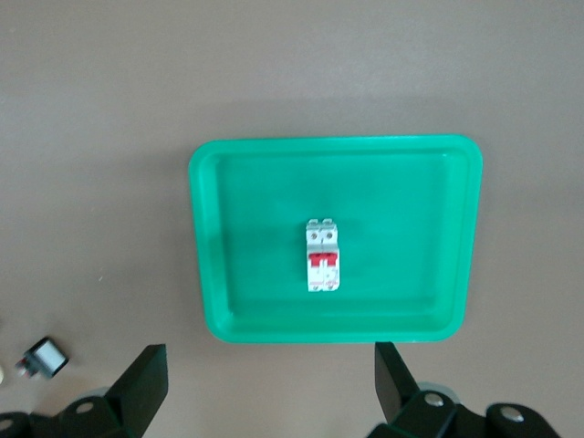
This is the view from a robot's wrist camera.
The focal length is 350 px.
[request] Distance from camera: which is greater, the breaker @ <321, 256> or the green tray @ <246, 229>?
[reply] green tray
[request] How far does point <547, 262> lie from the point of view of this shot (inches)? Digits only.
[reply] 17.7
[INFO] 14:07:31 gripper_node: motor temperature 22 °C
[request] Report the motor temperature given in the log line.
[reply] The motor temperature is 22 °C.
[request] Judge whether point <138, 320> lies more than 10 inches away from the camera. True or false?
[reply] True.
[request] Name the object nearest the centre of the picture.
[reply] A circuit breaker
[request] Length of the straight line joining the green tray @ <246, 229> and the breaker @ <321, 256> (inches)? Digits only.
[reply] 4.5
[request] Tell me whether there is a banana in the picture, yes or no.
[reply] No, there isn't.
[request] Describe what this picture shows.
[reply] A white circuit breaker with red switches sits in a green tray on a grey surface, with black gripper fingers at the bottom edge and a small dark object at the lower left.
